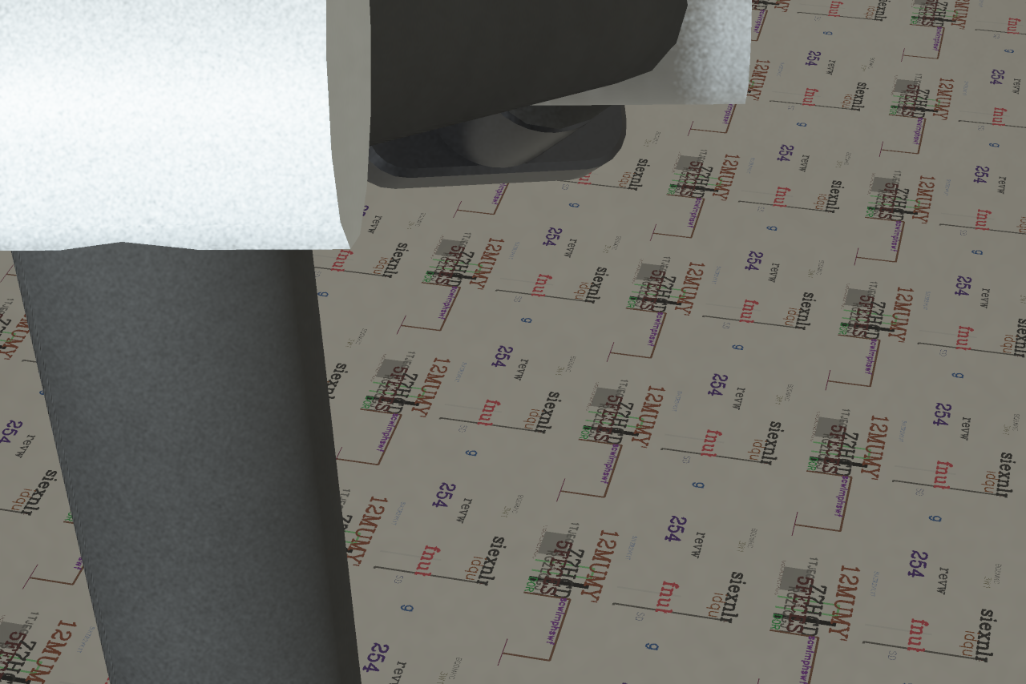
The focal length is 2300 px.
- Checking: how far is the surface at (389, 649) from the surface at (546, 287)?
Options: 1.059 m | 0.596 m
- 0.596 m
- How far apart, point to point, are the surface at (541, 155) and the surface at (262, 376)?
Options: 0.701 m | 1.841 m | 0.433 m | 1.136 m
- 0.433 m
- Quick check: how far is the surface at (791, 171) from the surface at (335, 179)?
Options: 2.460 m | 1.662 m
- 2.460 m
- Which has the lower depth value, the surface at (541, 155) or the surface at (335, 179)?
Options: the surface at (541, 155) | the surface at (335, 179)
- the surface at (335, 179)
